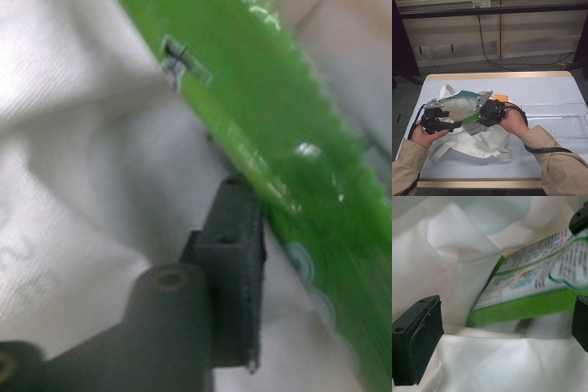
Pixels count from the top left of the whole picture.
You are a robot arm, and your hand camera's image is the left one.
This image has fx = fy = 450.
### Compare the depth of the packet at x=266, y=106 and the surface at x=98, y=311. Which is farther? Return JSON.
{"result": "surface at x=98, y=311"}

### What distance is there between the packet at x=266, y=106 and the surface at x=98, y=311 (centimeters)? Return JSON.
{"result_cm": 7.7}

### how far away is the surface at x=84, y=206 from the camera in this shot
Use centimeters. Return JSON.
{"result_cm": 12.9}

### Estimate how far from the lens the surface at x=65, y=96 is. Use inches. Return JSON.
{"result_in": 5.1}

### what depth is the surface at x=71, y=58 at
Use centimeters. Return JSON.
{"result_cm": 13.1}

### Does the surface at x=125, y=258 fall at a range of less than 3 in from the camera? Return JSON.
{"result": false}

